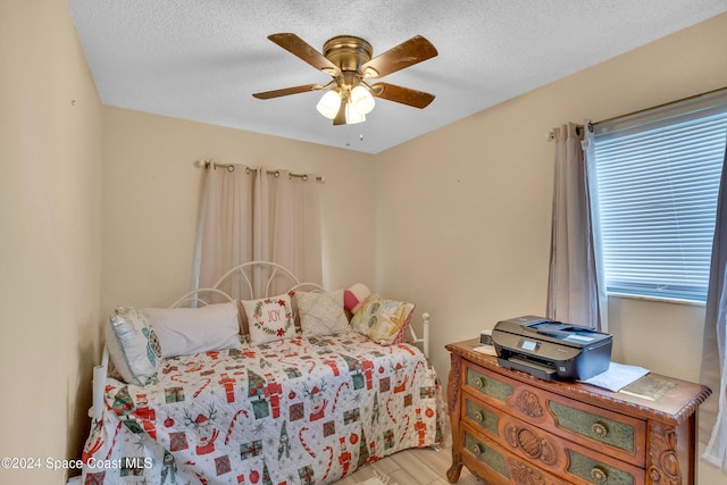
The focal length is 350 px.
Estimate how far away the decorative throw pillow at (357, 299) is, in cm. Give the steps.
Edge pixels: (366, 285), (344, 308)
Actual size ~ 30.8 cm
Apparent size = sqrt((366 - 344)**2 + (308 - 285)**2) = 32 px
Depth = focal length * actual size / apparent size = 350 * 30.8 / 32 = 336.9 cm
